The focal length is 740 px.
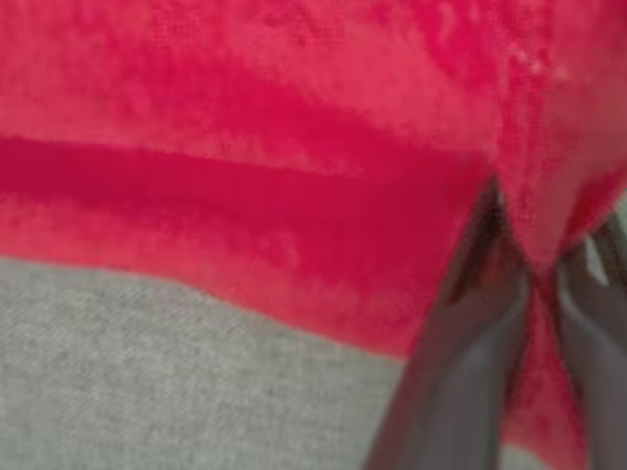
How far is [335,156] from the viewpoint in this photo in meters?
0.119

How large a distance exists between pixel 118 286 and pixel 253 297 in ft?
0.077

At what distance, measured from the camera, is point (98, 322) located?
139mm

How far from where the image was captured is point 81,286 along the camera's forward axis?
0.451 feet

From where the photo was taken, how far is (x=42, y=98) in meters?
0.131

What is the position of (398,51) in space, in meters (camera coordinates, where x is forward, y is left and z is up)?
(0.110, -0.012, 0.028)

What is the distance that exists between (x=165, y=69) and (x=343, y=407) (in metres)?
0.062

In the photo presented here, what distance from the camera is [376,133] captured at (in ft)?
0.375

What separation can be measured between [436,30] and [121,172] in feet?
0.186

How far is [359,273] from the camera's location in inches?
4.67

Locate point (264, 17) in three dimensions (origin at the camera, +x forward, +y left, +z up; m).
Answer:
(0.116, 0.008, 0.033)

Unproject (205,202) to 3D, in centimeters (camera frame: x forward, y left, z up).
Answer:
(12.8, 1.6, 0.6)

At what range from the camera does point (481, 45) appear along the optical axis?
0.348ft

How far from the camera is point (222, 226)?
126mm

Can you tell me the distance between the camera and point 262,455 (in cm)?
13.8
